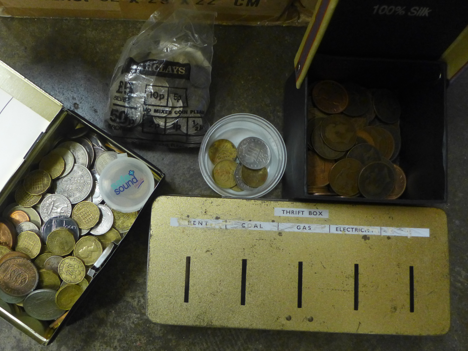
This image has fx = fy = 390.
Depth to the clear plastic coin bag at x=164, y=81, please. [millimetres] That's 292 mm.
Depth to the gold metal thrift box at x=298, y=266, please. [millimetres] That's 264 mm.
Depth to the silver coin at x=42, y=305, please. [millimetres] That's 275 mm.
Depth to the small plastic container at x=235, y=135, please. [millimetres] That's 307 mm.
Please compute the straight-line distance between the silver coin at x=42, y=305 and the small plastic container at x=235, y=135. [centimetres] About 18.8 cm.
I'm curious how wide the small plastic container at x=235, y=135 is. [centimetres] 6.6 cm
